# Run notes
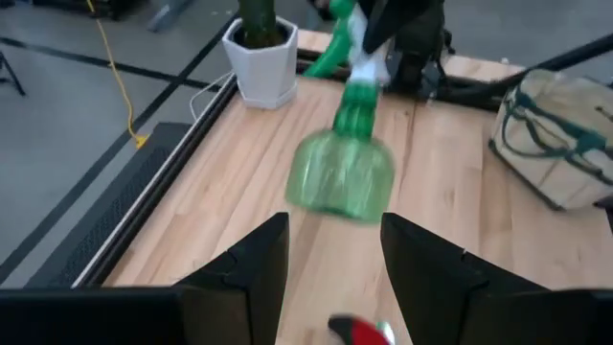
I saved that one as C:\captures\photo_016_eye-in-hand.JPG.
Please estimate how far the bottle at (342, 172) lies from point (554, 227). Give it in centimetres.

47.1 cm

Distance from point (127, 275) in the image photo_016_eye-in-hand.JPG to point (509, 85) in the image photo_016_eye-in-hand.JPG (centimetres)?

74.5 cm

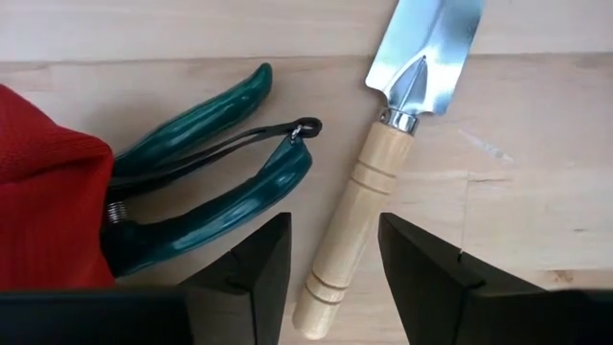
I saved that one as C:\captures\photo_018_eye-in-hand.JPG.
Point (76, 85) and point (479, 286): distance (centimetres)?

15.6 cm

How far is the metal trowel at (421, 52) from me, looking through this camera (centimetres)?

11.6 cm

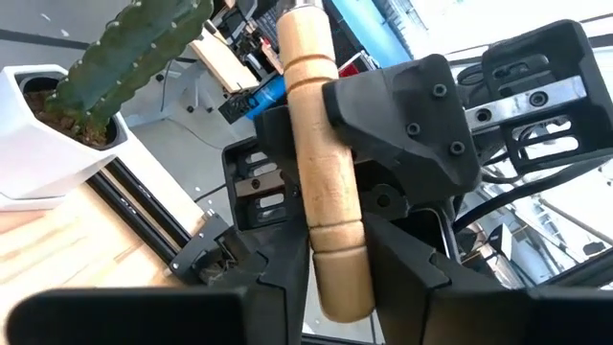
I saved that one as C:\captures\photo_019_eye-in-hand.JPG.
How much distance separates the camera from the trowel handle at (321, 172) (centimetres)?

9.1 cm

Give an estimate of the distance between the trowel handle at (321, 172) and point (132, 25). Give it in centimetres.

33.2 cm

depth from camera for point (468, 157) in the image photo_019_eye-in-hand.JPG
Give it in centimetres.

12.3 cm

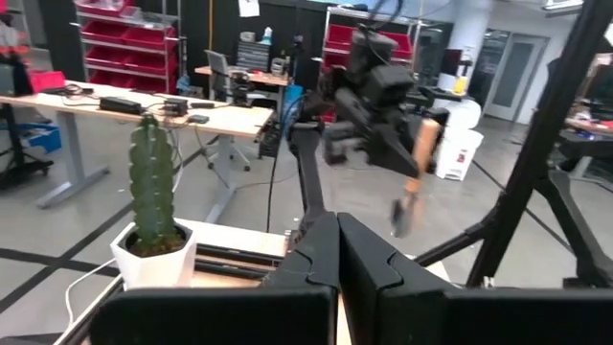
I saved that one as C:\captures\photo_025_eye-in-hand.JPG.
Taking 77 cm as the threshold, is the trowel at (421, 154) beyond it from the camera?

nope

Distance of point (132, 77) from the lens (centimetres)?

448.1 cm

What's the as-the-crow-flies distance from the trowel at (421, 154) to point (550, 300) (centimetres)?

33.9 cm

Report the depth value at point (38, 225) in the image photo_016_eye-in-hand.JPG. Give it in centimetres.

145.2 cm

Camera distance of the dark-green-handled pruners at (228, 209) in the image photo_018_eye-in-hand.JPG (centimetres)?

11.1 cm

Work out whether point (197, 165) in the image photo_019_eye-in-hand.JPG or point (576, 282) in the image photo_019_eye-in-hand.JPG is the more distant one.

point (197, 165) in the image photo_019_eye-in-hand.JPG

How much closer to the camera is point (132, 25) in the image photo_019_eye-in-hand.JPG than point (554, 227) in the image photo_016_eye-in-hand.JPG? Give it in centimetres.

17.9 cm

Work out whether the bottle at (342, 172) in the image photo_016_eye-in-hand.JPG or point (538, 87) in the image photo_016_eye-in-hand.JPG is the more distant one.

point (538, 87) in the image photo_016_eye-in-hand.JPG

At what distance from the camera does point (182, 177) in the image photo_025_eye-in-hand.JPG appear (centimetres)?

285.5 cm

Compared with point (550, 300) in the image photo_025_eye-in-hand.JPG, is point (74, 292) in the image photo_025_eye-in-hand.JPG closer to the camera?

nope

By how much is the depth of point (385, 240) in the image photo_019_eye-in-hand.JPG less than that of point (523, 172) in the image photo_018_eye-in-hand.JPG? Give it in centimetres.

4.8 cm

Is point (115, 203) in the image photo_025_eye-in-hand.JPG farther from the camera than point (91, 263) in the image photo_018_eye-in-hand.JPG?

yep

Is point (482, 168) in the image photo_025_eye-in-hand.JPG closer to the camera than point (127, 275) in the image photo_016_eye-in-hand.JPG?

nope

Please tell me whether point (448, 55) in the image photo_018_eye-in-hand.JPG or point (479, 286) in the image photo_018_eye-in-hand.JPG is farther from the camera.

point (448, 55) in the image photo_018_eye-in-hand.JPG

